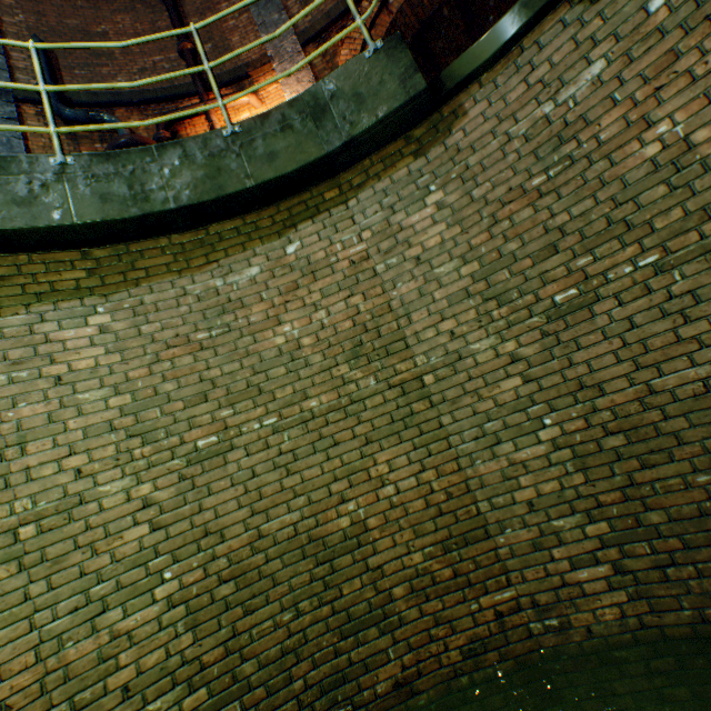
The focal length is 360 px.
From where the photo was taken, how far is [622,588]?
8.29ft

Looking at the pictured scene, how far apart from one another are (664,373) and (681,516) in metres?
0.96

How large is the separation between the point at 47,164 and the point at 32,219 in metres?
0.55

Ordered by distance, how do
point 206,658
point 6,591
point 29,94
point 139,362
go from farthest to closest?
point 29,94, point 139,362, point 206,658, point 6,591

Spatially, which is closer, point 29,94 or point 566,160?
point 566,160

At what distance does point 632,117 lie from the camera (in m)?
2.43

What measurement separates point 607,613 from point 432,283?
2.77 meters

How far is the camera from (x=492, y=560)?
2.78m

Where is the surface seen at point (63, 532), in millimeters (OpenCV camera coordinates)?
(-2022, 1229, 2465)

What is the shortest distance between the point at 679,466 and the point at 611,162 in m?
2.14

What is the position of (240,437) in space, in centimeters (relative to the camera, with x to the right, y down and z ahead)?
(-97, 69, 301)

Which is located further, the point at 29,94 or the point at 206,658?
the point at 29,94

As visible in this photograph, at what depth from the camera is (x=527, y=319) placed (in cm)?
283

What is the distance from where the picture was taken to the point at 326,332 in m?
3.25

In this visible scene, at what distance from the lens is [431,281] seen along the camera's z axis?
123 inches

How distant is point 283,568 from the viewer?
2.81m

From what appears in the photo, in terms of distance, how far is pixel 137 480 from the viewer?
2.73m

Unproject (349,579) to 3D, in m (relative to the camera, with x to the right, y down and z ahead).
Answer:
(-0.05, 1.78, 2.83)

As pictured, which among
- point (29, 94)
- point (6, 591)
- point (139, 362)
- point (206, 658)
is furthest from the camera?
point (29, 94)

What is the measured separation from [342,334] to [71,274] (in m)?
2.37

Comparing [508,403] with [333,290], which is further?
[333,290]

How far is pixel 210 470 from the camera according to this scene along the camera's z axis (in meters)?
2.89

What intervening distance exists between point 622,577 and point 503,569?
79 cm
